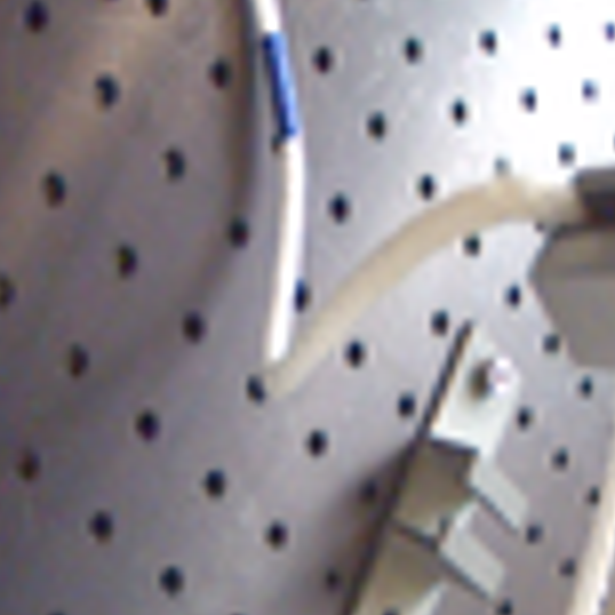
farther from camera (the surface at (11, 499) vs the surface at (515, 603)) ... the surface at (515, 603)
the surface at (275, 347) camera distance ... 24.3 centimetres
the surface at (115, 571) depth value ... 22.8 centimetres
